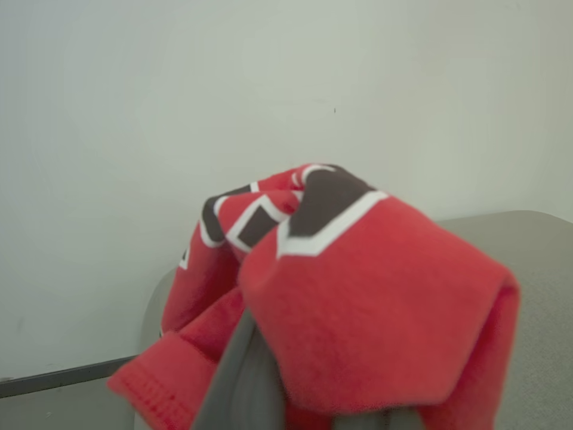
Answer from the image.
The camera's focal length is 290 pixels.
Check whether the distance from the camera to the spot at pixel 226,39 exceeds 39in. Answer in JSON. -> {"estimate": false}
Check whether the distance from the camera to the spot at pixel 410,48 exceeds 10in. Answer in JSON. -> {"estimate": true}
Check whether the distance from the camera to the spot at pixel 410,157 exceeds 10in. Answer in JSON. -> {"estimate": true}
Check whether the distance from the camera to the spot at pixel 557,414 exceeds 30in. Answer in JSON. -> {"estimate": false}
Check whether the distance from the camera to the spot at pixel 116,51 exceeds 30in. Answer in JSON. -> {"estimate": false}
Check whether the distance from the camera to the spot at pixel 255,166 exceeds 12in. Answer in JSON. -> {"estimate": true}
